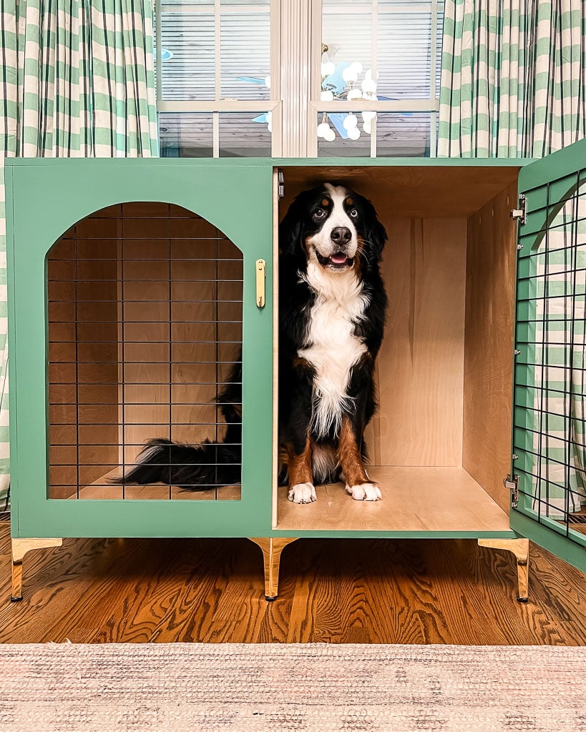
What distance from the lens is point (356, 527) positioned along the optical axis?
4.48 ft

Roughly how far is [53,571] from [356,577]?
84 cm

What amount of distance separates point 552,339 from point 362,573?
117 cm

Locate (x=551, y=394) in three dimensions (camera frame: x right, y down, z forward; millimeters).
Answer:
(976, 109, 2115)

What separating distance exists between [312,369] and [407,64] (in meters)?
1.52

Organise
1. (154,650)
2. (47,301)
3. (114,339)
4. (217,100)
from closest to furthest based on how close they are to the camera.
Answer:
(154,650) < (47,301) < (114,339) < (217,100)

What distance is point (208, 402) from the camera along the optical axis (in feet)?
6.48

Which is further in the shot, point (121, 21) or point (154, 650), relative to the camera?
point (121, 21)

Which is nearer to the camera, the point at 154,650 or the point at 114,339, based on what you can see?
the point at 154,650

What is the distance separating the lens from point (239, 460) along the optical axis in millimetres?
1710

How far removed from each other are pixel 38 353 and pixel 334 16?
1.91 metres

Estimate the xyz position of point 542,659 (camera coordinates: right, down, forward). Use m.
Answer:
(0.48, 0.57, 1.08)

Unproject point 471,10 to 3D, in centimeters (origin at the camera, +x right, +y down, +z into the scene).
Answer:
(67, -133, 210)

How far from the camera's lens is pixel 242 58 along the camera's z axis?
235cm

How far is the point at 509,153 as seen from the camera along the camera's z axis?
2123mm

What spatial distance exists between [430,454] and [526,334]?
30.8 inches

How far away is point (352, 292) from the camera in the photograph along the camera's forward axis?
1645mm

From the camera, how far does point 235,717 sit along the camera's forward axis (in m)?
0.91

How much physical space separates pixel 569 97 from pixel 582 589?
1.74 metres

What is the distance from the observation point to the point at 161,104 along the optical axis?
2.34 m

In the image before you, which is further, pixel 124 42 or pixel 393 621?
pixel 124 42

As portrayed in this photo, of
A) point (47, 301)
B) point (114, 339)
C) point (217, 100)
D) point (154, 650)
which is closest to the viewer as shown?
point (154, 650)

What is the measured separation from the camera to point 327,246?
155 centimetres
